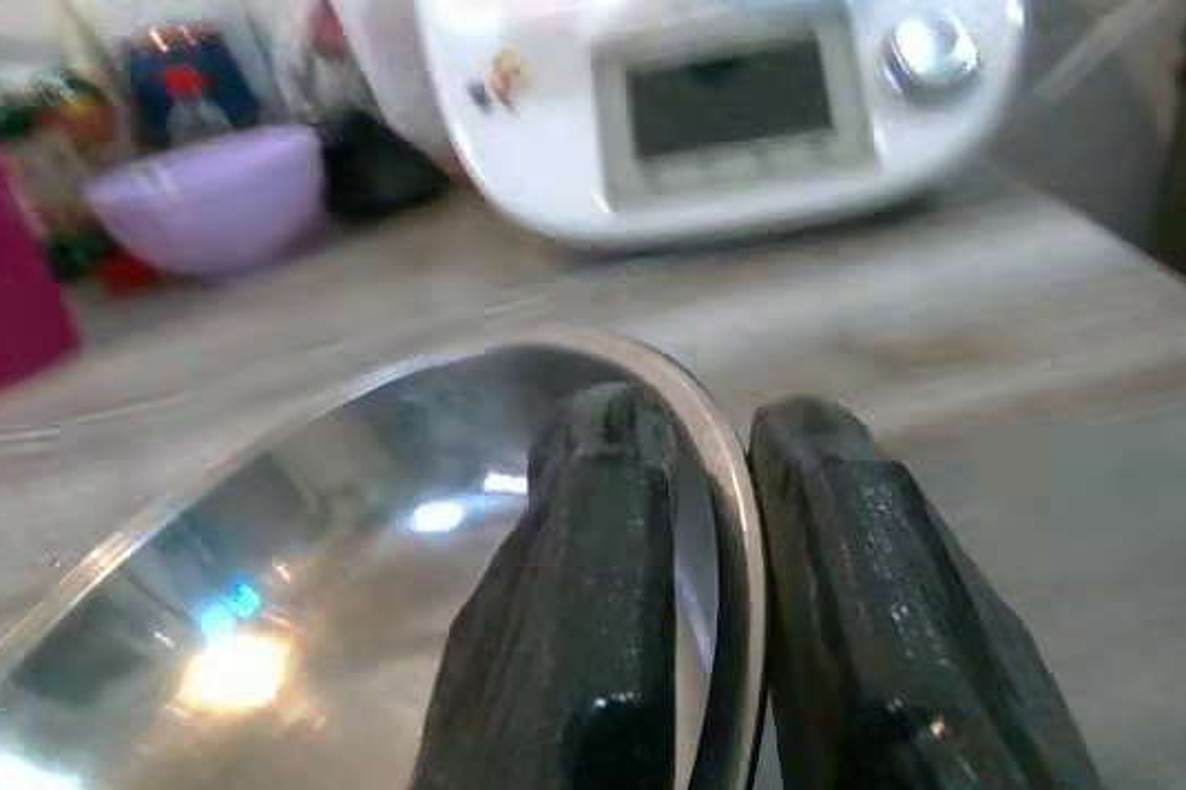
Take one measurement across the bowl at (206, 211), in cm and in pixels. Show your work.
Real span ≈ 11.4 cm
Edges: (117, 237), (321, 179)
Span in the image = √((321 - 117)² + (237 - 179)²) = 212 px
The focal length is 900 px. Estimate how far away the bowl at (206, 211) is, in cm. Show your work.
Depth = focal length × real span / span in the image = 900 × 11.4 / 212 = 48.4 cm
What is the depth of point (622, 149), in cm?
38.7
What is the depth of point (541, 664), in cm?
6.1
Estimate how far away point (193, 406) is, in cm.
36.9
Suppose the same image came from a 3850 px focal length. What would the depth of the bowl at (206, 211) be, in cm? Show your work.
Depth = focal length × real span / span in the image = 3850 × 11.4 / 212 = 207.0 cm
